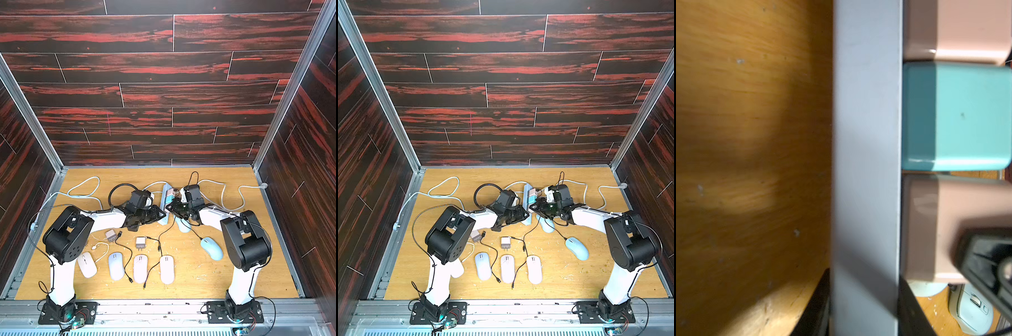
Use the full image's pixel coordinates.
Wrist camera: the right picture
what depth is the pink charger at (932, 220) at Roughly 7.5 cm.
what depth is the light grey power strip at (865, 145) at Roughly 6.3 cm.
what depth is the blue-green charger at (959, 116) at Roughly 6.7 cm.
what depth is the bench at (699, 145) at Roughly 7.8 cm.
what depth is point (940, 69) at Roughly 6.6 cm.
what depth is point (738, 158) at Roughly 8.7 cm.
